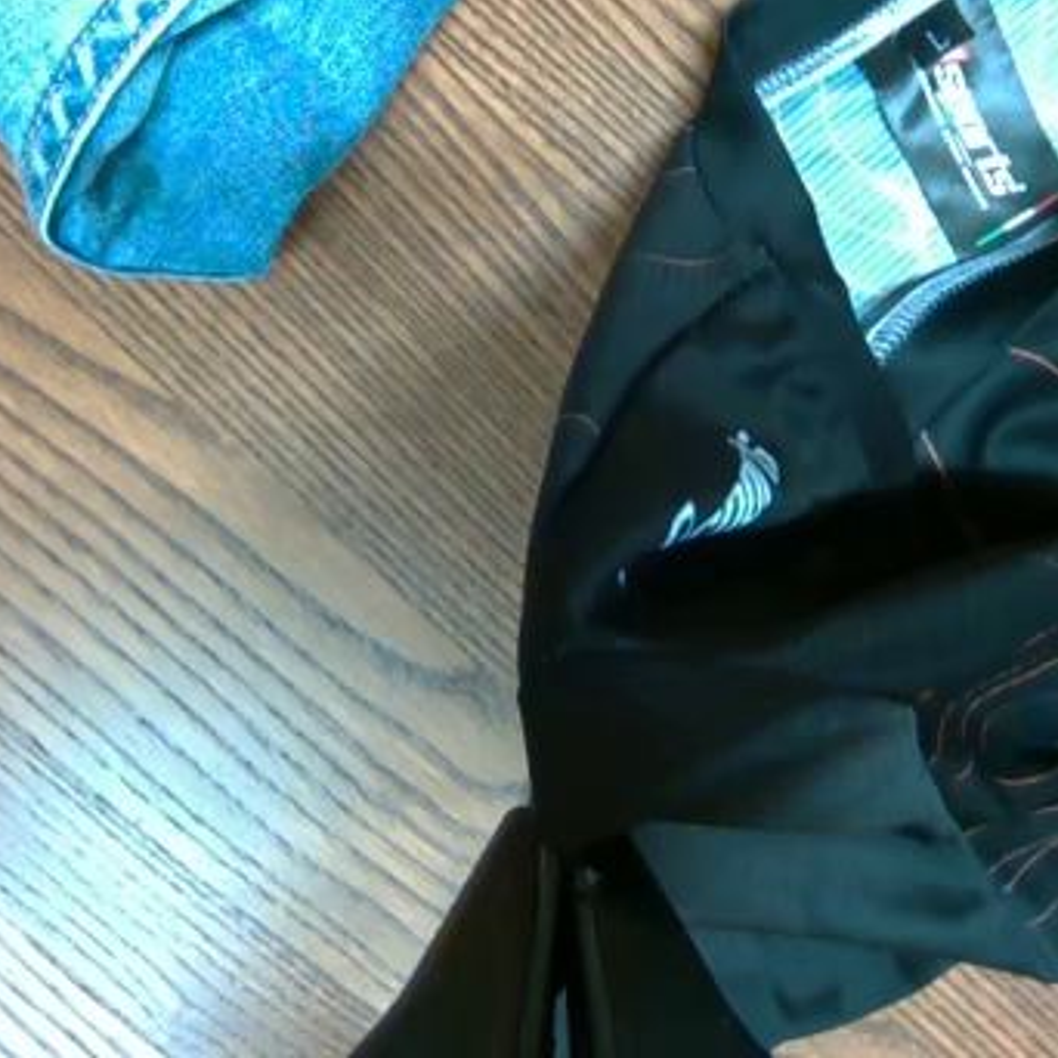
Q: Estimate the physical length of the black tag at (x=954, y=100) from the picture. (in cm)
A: 5.2
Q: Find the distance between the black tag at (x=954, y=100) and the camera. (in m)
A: 0.218
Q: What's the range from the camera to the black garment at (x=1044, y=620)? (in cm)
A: 23.0
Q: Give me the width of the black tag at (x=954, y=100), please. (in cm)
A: 2.9
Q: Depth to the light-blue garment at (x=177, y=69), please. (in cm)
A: 19.4
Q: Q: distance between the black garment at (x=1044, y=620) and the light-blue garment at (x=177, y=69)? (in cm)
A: 21.9
